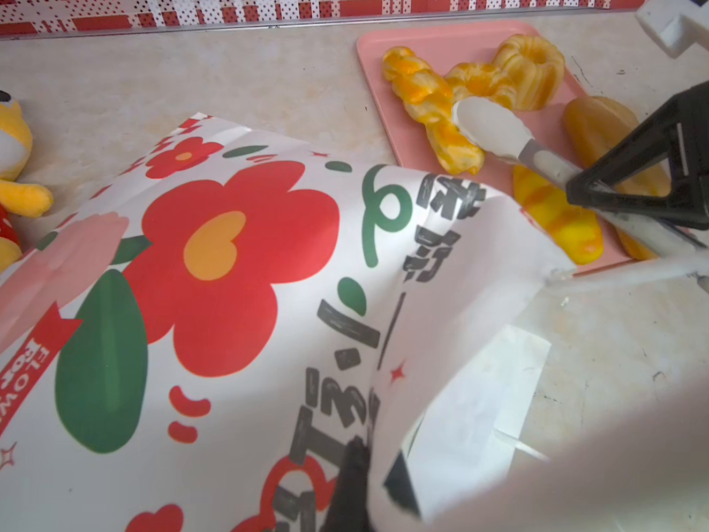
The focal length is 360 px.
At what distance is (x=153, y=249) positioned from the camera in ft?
0.591

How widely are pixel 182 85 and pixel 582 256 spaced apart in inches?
18.26

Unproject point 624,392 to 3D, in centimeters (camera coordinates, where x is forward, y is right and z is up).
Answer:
(28.2, 21.9, -9.6)

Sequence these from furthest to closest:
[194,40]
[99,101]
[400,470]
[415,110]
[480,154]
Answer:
[194,40], [99,101], [415,110], [480,154], [400,470]

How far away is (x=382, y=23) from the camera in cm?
51.3

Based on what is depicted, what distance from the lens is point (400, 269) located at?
6.02 inches

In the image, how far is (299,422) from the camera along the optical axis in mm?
135

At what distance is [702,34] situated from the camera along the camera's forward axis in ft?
0.628

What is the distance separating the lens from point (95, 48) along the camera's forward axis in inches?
17.92

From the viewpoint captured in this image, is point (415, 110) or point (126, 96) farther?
point (126, 96)

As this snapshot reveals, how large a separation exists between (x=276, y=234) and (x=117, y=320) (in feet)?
0.258

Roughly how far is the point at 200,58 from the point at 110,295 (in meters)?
0.388

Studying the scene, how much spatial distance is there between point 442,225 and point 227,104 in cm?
35.6

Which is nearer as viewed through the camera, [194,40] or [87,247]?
[87,247]

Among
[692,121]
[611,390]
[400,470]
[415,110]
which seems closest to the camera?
[400,470]

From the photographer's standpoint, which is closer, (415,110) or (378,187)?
(378,187)

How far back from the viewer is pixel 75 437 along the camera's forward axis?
0.496 feet

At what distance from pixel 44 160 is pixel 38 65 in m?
0.153

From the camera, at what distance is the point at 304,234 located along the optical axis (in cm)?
16.4

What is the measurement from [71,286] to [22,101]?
0.363 metres

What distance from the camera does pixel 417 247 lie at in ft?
0.507

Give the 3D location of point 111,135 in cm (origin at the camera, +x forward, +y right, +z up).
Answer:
(38.8, -25.4, 12.8)

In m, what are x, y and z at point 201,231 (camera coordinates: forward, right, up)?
(0.180, -0.074, 0.016)
